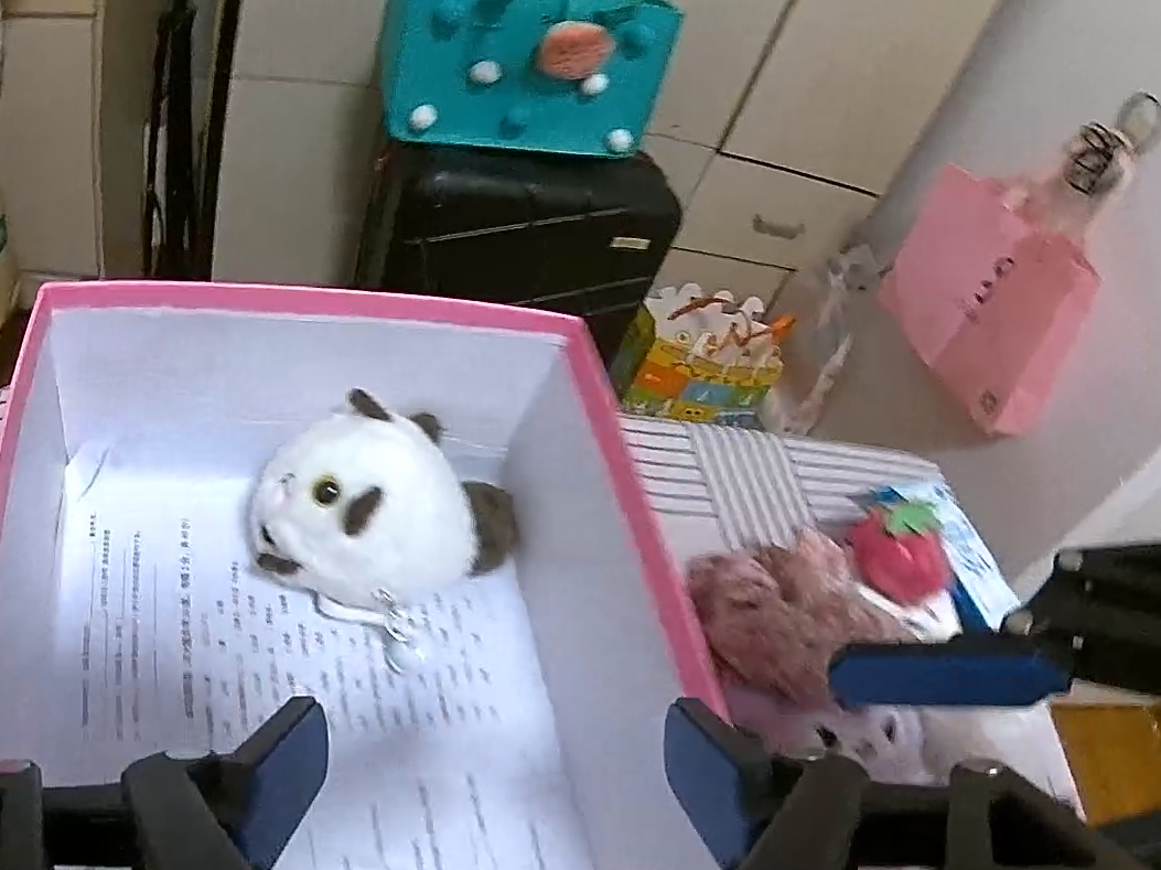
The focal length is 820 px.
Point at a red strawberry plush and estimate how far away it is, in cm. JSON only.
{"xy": [898, 545], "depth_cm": 37.0}
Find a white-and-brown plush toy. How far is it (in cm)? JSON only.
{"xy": [358, 515], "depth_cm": 27.8}
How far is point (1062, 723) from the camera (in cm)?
129.9
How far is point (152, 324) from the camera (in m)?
0.262
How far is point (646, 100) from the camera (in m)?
0.786
